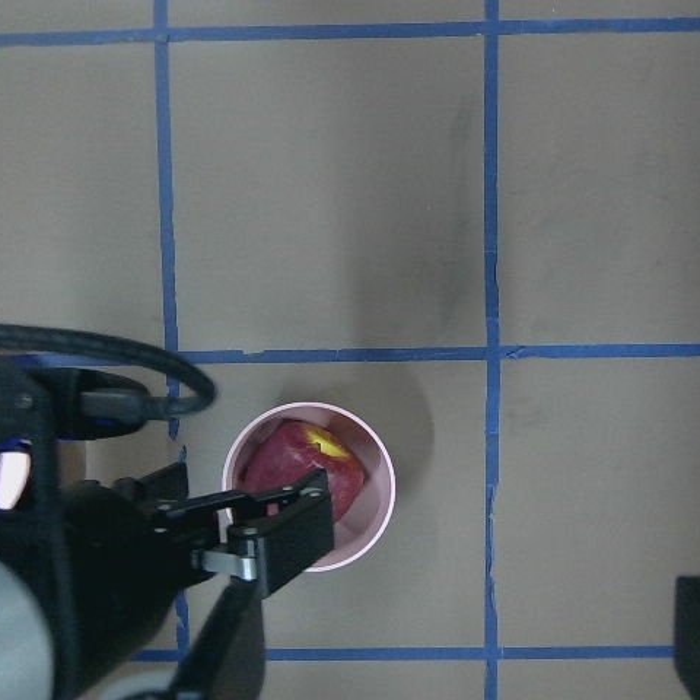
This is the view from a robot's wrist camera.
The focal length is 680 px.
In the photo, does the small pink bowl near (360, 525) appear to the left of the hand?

Yep

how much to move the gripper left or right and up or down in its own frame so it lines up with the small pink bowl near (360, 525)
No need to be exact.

Shift 6 centimeters left and 11 centimeters down.

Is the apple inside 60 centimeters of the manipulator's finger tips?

Yep

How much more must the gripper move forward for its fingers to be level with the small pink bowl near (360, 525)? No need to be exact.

35 centimeters more.

